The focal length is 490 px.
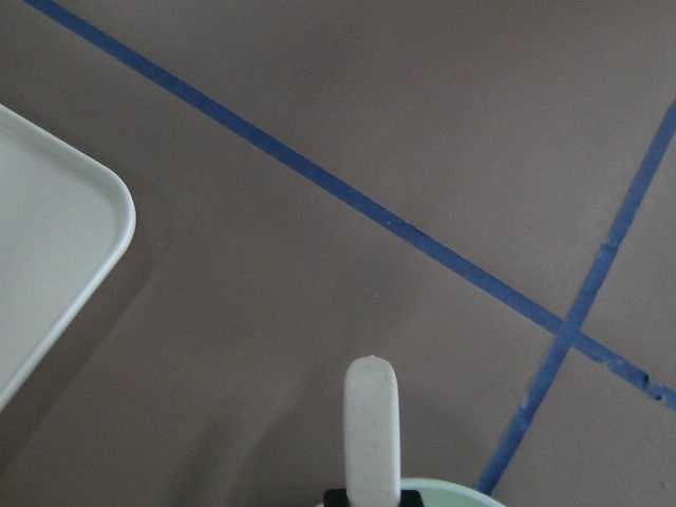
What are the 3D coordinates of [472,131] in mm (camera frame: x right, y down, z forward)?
(79, -74, 290)

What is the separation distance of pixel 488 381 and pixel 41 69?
30.4 cm

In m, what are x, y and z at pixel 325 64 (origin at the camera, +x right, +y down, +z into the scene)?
(-0.008, -0.115, 0.295)

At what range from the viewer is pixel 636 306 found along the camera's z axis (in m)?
0.270

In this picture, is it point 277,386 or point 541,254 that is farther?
point 541,254

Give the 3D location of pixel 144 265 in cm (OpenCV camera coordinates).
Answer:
(-10.1, 0.5, 25.7)

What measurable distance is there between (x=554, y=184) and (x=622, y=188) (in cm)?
4.2

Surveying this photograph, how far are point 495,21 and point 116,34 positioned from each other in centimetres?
23.3

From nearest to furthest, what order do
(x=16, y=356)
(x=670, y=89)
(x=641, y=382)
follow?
(x=16, y=356) → (x=641, y=382) → (x=670, y=89)

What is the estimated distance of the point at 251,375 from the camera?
24.7 cm

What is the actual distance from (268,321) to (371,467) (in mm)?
117

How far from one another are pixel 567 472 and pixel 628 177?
171mm

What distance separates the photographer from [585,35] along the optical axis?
12.34 inches

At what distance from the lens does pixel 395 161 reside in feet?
0.925

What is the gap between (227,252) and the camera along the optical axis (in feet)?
0.859

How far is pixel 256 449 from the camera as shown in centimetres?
23.9

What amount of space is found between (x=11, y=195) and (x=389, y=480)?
240 millimetres

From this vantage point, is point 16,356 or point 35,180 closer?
point 16,356

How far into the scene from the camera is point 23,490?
227 millimetres

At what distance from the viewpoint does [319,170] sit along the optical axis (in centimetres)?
27.7

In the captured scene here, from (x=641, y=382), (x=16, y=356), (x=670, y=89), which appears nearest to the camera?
(x=16, y=356)

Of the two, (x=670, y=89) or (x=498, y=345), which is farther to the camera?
(x=670, y=89)

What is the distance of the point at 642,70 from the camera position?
310 mm
